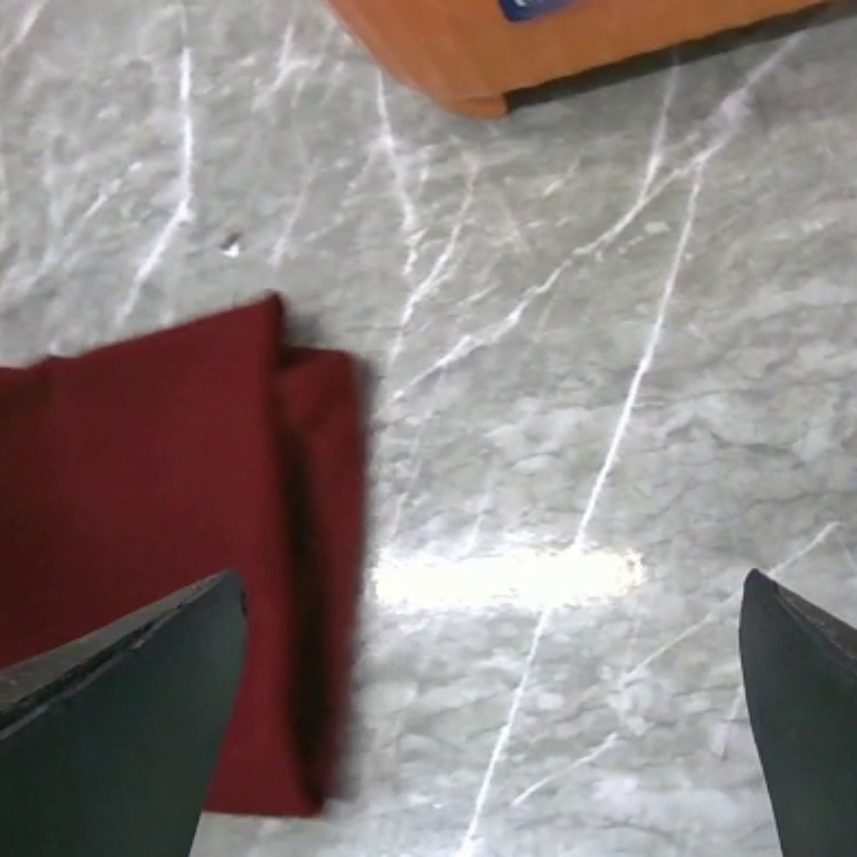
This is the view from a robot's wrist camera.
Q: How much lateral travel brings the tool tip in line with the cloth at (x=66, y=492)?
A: 20.4 centimetres left
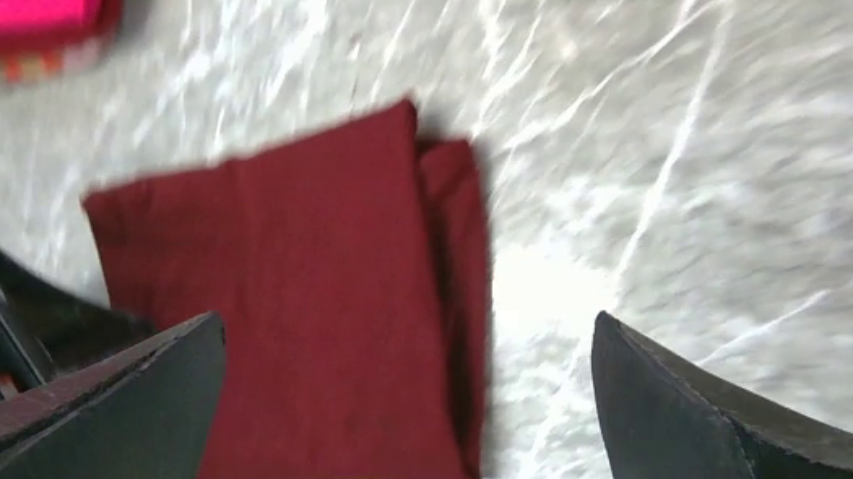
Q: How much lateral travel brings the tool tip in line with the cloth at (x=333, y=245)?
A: 5.0 centimetres left
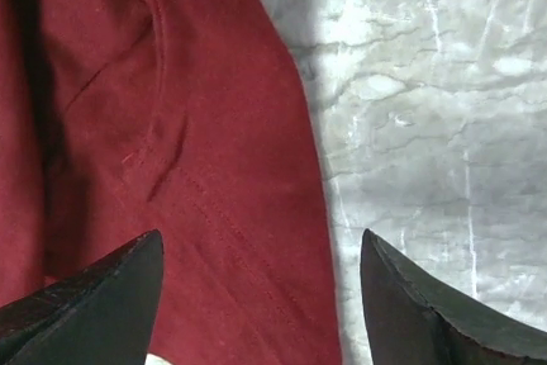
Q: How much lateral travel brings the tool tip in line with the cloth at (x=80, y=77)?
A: 6.7 centimetres left
